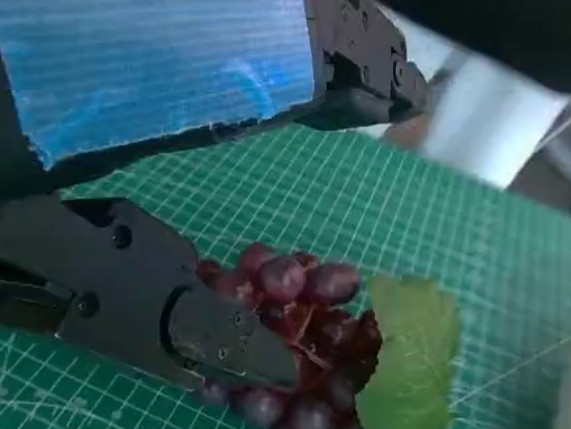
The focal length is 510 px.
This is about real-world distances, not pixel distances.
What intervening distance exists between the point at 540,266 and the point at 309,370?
0.206 meters

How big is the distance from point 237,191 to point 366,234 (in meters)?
0.085

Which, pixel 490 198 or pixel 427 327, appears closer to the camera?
pixel 427 327

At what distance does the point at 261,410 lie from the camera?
194 mm

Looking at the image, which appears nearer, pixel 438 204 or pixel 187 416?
pixel 187 416

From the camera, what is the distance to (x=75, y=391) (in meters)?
0.217

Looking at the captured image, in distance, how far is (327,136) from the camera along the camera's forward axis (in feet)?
1.269

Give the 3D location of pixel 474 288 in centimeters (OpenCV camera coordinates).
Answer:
(11.5, 4.5, 30.2)

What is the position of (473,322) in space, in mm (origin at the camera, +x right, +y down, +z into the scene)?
(107, 61, 283)

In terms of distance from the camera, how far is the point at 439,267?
1.014ft

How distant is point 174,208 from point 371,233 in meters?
0.120

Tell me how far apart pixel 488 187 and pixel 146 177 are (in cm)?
24.7

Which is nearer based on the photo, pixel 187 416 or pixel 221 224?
pixel 187 416

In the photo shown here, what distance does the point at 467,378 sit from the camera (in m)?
0.257

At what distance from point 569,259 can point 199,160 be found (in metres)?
0.262

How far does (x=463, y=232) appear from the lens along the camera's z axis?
1.108ft

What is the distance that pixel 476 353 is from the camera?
26.9cm

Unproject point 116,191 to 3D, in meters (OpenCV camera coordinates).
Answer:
(-0.097, -0.013, 0.303)

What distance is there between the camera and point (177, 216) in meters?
0.299

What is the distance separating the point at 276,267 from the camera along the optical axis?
20.0 centimetres
